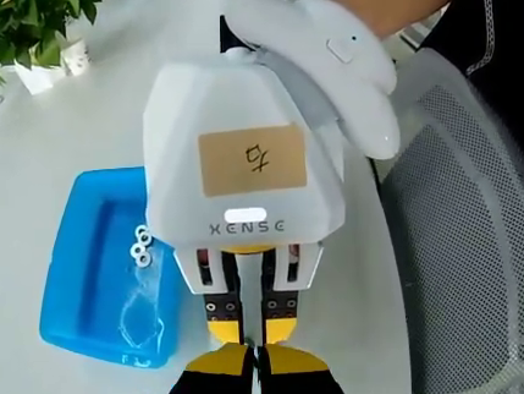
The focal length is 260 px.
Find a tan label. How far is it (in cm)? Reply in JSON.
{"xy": [255, 159], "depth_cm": 5.8}
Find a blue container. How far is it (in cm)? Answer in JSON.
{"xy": [109, 310], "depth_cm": 20.9}
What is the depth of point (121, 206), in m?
0.26
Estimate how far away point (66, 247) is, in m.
0.20
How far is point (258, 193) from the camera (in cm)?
6.0
